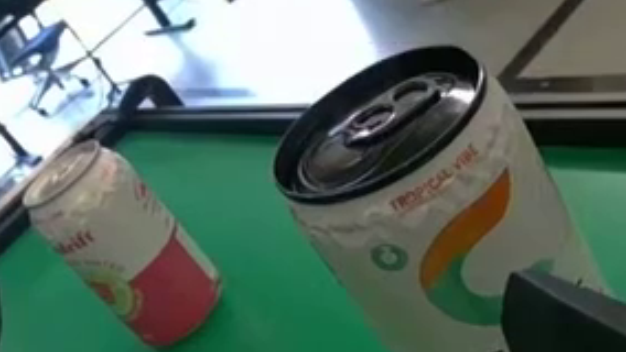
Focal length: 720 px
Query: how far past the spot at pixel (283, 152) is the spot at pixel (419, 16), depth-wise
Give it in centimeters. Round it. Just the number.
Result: 245
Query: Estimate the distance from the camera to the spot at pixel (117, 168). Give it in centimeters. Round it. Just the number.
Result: 39
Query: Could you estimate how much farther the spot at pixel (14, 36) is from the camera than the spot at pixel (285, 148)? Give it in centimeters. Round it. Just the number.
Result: 311
